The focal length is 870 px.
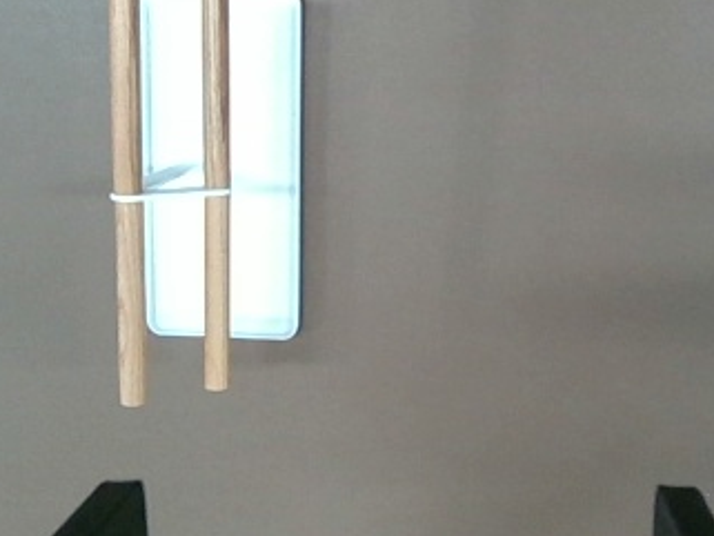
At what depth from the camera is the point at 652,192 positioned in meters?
0.569

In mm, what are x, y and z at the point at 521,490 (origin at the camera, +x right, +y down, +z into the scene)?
(121, 161, 627)

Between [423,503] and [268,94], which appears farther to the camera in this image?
[423,503]

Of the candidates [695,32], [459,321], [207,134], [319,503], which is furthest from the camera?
[319,503]

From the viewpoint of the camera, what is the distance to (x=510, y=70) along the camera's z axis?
1.844 ft

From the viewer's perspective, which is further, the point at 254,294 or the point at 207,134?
the point at 254,294

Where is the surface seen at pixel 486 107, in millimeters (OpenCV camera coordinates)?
(87, -108, 569)

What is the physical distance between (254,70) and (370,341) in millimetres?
202

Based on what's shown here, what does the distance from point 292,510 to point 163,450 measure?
0.338ft

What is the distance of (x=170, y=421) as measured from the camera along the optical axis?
646mm

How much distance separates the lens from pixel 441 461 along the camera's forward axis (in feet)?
2.064

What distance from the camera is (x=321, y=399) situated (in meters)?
0.629

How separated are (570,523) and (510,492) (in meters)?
0.051

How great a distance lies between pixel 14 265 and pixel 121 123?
0.216 metres

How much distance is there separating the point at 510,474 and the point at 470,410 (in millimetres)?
57

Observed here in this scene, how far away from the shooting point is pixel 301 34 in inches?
22.30

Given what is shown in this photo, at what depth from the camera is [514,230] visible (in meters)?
0.586

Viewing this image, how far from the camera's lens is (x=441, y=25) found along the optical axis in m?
0.561

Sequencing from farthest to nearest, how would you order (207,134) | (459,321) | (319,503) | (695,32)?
(319,503), (459,321), (695,32), (207,134)

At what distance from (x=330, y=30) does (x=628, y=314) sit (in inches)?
11.13

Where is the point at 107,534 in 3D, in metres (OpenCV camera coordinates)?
(-0.039, 0.042, 0.143)

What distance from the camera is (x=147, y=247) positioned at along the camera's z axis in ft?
2.027

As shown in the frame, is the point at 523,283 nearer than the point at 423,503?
Yes
